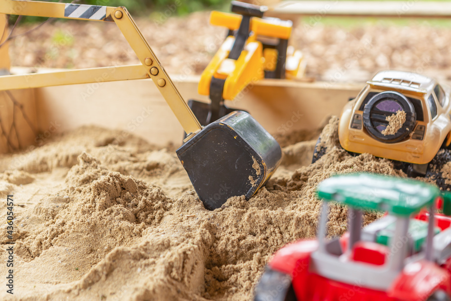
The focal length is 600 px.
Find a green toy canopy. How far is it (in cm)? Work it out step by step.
Pixel: (379, 192)
Opposite edges: (316, 188), (439, 195)
Size in the image = √((439 − 316)² + (195 − 188)²) = 123 px
True size ≈ 13.1 cm
Distance from the camera = focal length × true size / size in the image = 600 × 13.1 / 123 = 63.9 cm
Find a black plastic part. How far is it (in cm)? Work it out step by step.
Pixel: (230, 159)
Opposite edges: (191, 180), (270, 135)
Size in the image = √((270 − 191)² + (180 − 135)²) = 91 px
True size ≈ 13.7 cm
Distance from the camera = focal length × true size / size in the image = 600 × 13.7 / 91 = 90.3 cm
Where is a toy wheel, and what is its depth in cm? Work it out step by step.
Pixel: (385, 110)
Opposite edges: (363, 121), (414, 109)
Size in the image = √((414 − 363)² + (121 − 109)²) = 52 px
True size ≈ 8.0 cm
Distance from the camera = focal length × true size / size in the image = 600 × 8.0 / 52 = 92.3 cm
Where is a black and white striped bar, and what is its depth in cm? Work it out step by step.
Pixel: (85, 11)
Opposite edges: (64, 10), (106, 13)
Size in the image = √((106 − 64)² + (13 − 10)²) = 42 px
True size ≈ 6.1 cm
Distance from the camera = focal length × true size / size in the image = 600 × 6.1 / 42 = 87.1 cm
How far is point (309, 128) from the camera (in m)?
1.252
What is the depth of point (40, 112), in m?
1.311
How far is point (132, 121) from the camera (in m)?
1.292
